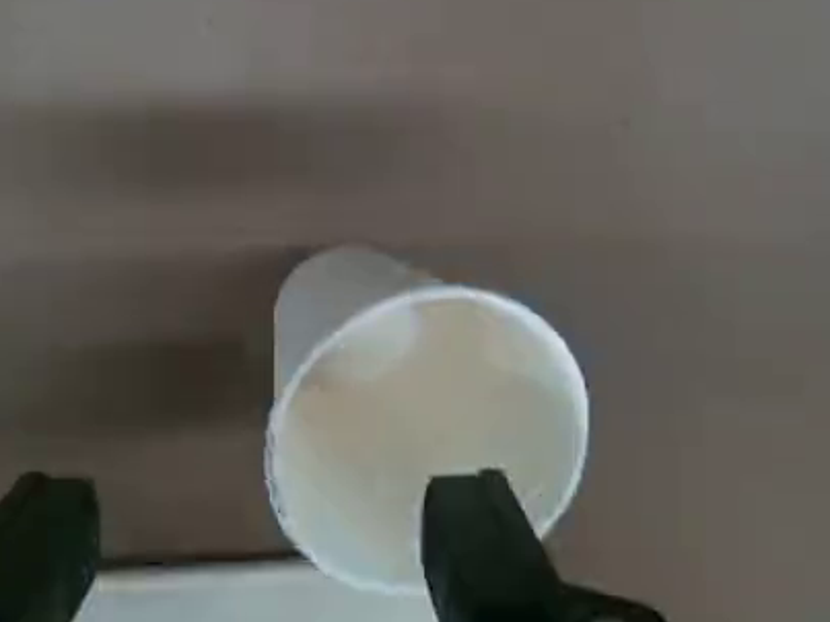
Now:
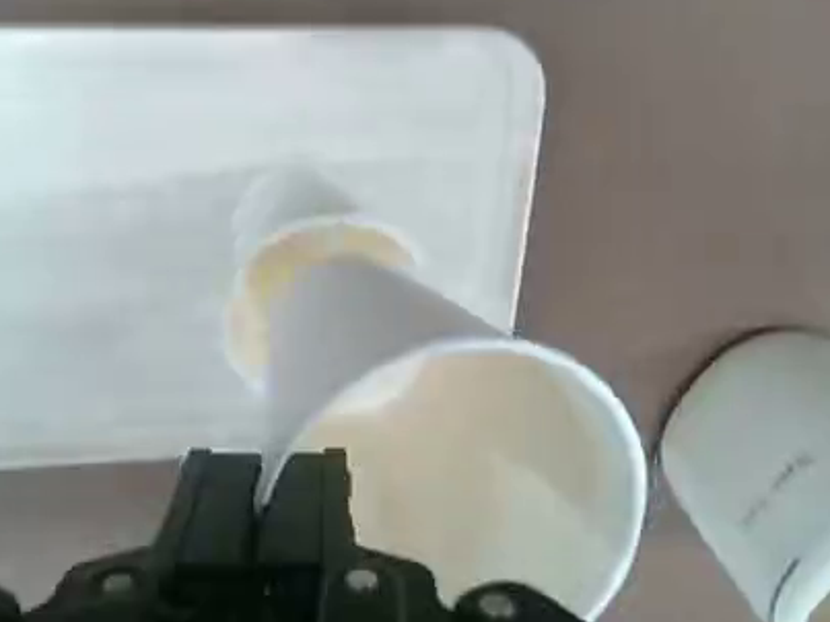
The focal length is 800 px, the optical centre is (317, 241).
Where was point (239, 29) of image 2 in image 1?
[207, 564]
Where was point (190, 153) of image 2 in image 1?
out of view
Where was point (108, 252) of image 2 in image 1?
out of view
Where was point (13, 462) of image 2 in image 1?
out of view
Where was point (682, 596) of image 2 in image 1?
out of view
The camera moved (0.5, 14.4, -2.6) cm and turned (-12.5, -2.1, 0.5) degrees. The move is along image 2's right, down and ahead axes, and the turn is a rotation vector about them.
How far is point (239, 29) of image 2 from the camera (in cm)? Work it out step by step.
In image 1: (207, 564)
Lens distortion: small
With the camera's turn undone = (207, 564) rotated by (12.5, 2.1, -0.5) degrees = (244, 375)
Disparity in y = 375 - 29 = 346 px
Pixels from centre = 375 - 241 = 134 px
Depth = (focal length * move down - pixels from centre * move ahead) / disparity = (800 * 14.4 - 134 * (-2.6)) / 346 = (11520 - (-348.4)) / 346 = 11868.4 / 346 = 34.3 cm
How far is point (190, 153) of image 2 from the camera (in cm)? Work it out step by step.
In image 1: out of view, so can't triangulate
Estimated depth ~ 35.8 cm
